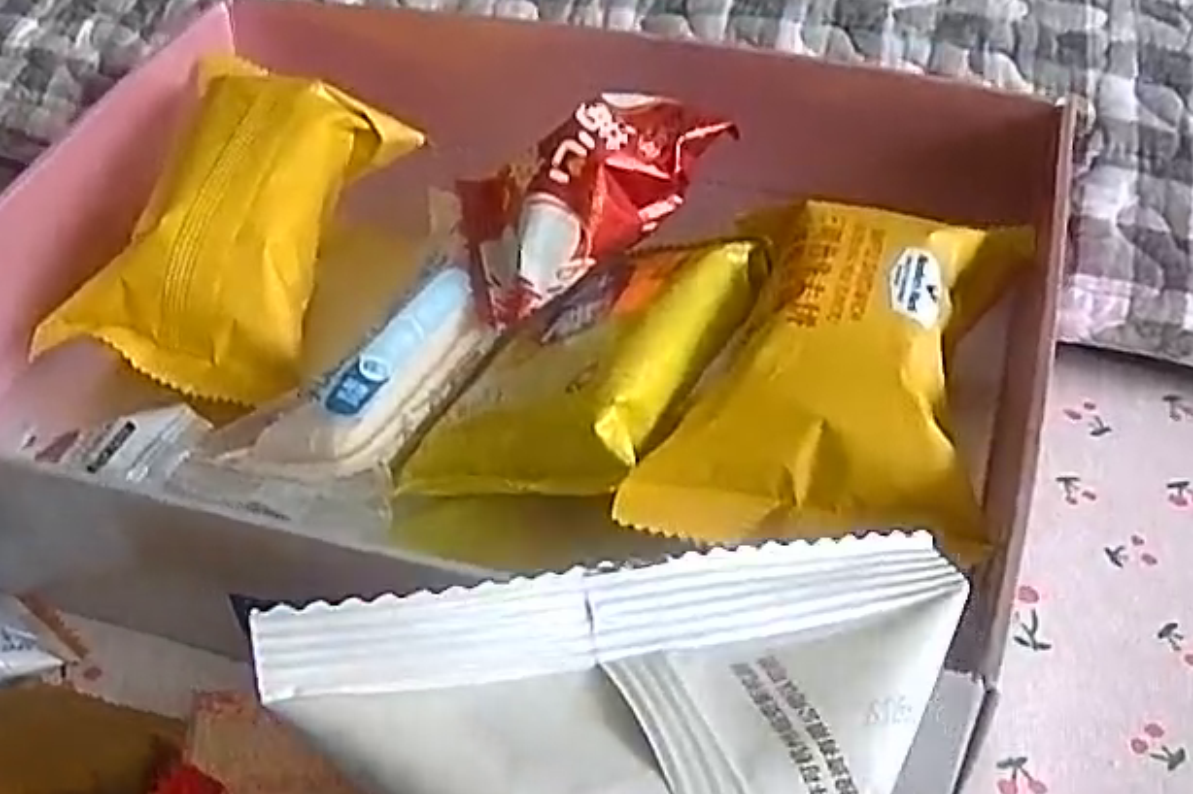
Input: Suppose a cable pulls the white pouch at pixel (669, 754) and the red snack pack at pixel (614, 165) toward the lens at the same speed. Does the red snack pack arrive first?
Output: no
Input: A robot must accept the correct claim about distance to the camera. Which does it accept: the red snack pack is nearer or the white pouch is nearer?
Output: the white pouch is nearer
